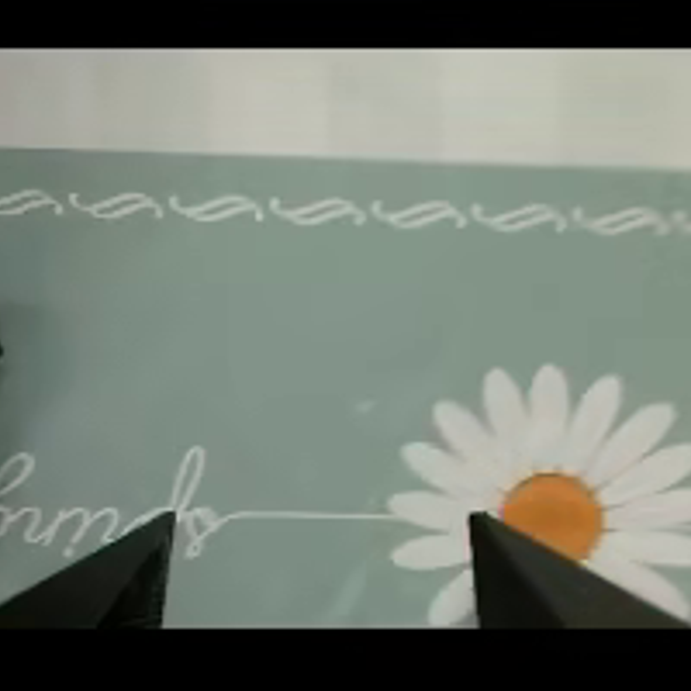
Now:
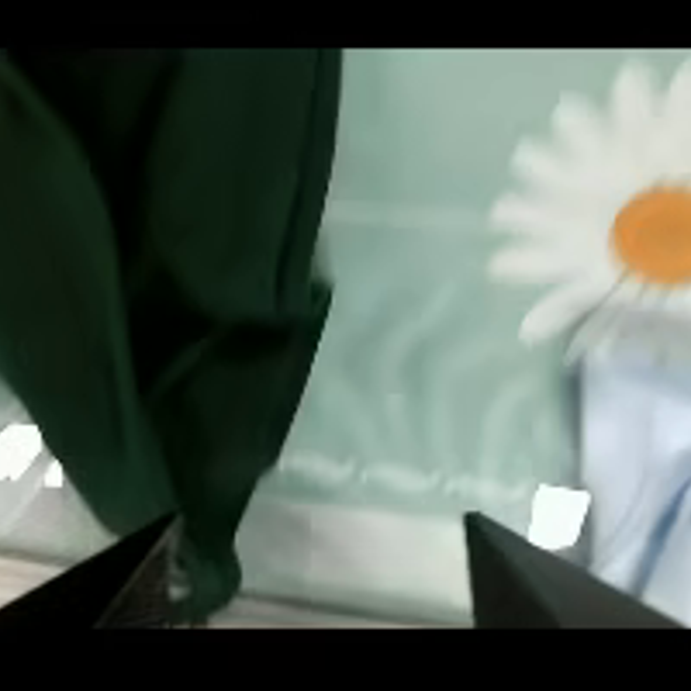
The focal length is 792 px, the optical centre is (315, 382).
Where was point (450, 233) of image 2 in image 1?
[367, 533]
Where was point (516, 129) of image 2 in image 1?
[419, 440]
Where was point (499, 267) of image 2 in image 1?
[414, 562]
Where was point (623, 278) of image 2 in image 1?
hidden
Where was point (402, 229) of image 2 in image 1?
[320, 531]
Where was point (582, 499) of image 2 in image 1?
out of view
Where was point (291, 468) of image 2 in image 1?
out of view
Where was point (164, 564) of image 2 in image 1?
on the gripper
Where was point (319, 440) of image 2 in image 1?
out of view
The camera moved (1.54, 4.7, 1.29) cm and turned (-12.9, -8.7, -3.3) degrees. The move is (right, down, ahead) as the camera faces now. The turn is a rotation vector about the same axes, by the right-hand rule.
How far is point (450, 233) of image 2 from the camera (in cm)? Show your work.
In image 1: (367, 533)
Lens distortion: small
Corrected for the turn = (367, 533) rotated by (12.9, 8.7, 3.3) degrees = (485, 360)
Shift in y = 360 - 233 = 127 px
Pixels from centre = 360 - 382 = -22 px
Depth = (focal length * move down - pixels from centre * move ahead) / shift = (792 * 4.7 - (-22) * 1.29) / 127 = (3722.4 - (-28.38)) / 127 = 3750.78 / 127 = 29.5 cm
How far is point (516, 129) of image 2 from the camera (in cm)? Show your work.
In image 1: (419, 440)
Lens distortion: small
Corrected for the turn = (419, 440) rotated by (12.9, 8.7, 3.3) degrees = (548, 269)
Shift in y = 269 - 129 = 140 px
Pixels from centre = 269 - 382 = -113 px
Depth = (focal length * move down - pixels from centre * move ahead) / shift = (792 * 4.7 - (-113) * 1.29) / 140 = (3722.4 - (-145.77)) / 140 = 3868.17 / 140 = 27.6 cm
